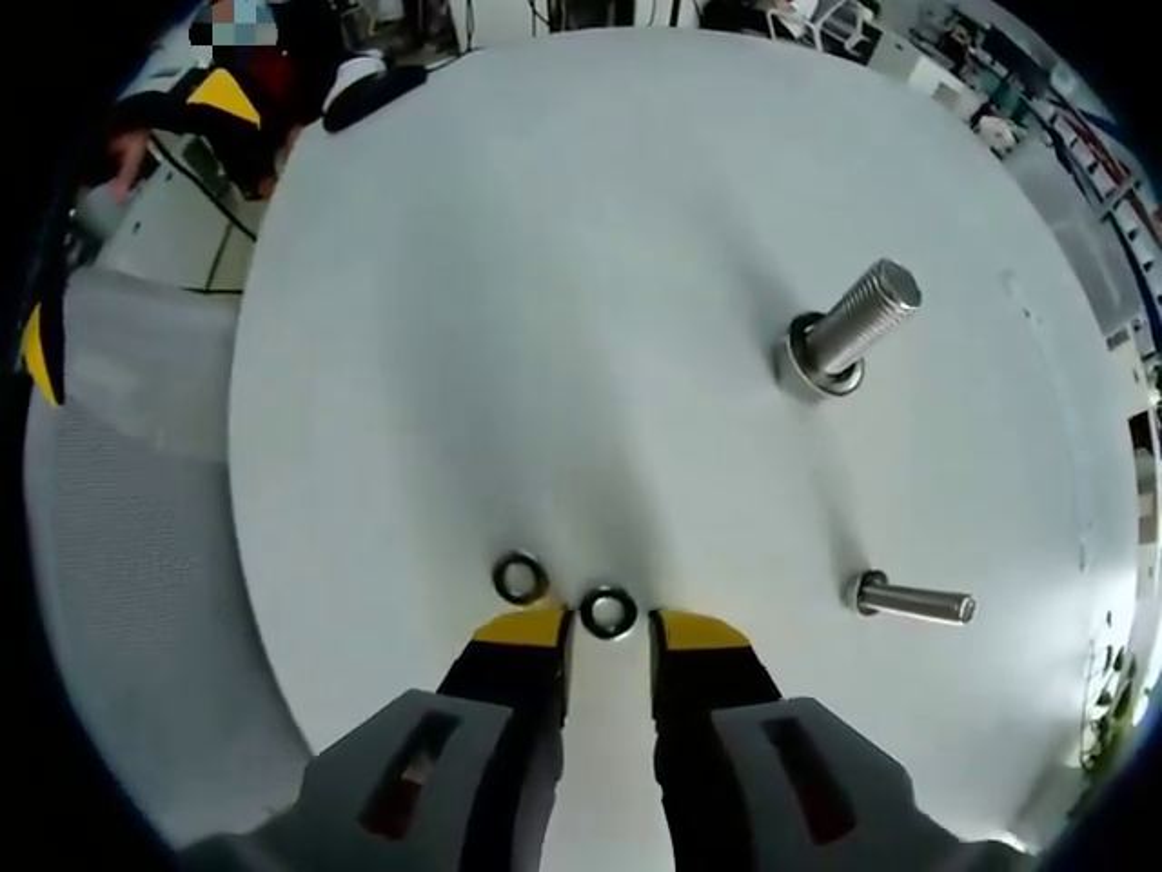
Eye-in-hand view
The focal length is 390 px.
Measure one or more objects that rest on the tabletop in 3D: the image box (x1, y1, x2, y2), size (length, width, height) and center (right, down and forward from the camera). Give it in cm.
silver metal bolt: [775, 258, 922, 400], [3.4, 2.8, 6.7], [8.8, -3.1, 10.6] cm

